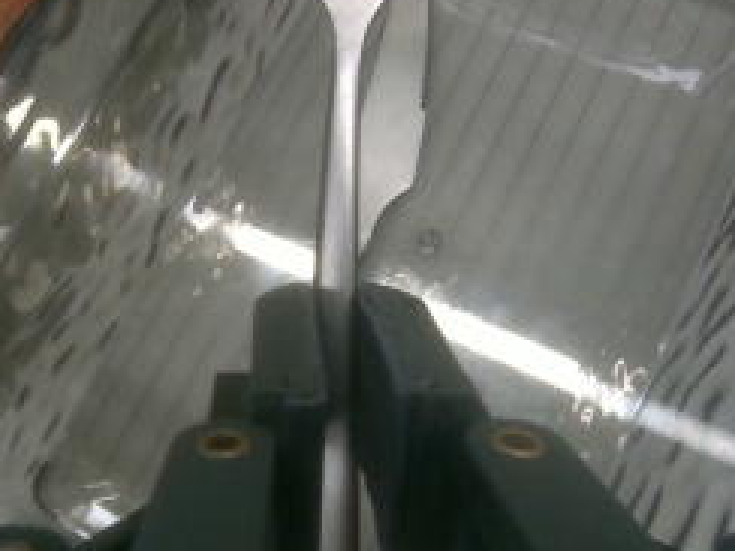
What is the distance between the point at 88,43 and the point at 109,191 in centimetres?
3.9

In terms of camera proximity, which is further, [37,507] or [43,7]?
[37,507]

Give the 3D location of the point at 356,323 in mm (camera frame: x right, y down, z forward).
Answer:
(-2, 6, 84)

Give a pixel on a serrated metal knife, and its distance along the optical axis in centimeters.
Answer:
[402,112], 21.8 centimeters

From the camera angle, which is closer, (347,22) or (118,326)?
(347,22)

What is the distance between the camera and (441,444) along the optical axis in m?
0.071

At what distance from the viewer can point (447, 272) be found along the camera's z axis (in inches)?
8.14

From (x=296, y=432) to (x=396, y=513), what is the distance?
0.017 m

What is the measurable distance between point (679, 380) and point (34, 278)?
16.6 centimetres

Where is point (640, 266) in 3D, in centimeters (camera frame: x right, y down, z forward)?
(8.1, -0.3, 21.0)

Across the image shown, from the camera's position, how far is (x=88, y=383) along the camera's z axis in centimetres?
19.4

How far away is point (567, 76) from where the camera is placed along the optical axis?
8.85 inches

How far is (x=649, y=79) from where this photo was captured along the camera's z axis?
0.740 ft

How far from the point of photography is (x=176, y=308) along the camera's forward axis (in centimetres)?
20.1

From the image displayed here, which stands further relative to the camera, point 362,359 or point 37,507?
point 37,507

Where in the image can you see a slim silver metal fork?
[338, 158]

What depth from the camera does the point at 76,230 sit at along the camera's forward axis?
149mm

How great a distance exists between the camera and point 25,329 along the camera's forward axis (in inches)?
5.72

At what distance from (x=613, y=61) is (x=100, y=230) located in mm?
171
